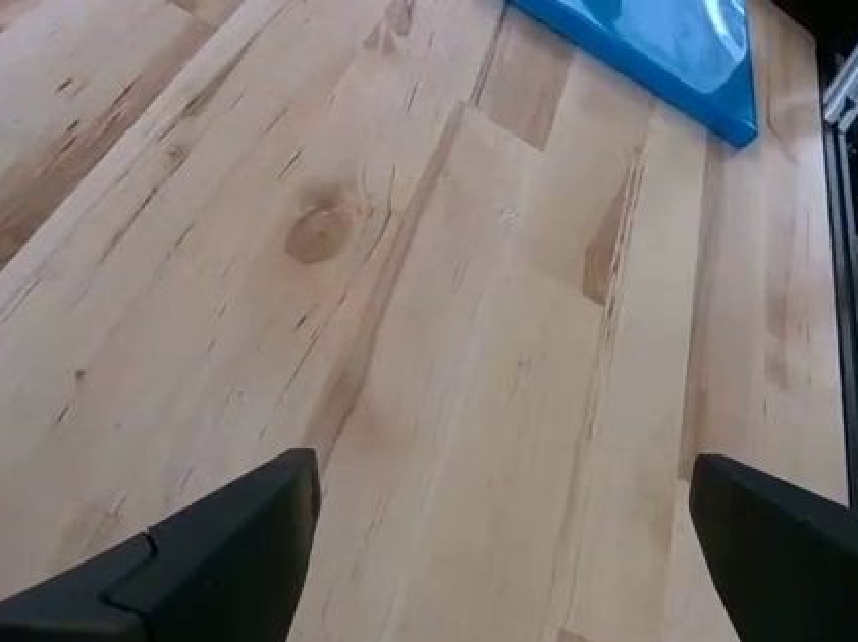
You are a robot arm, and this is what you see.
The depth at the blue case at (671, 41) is 366 mm.
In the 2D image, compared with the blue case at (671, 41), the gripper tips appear lower.
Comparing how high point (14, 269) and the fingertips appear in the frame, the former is higher.
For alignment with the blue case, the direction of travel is right.
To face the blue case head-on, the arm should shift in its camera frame up.
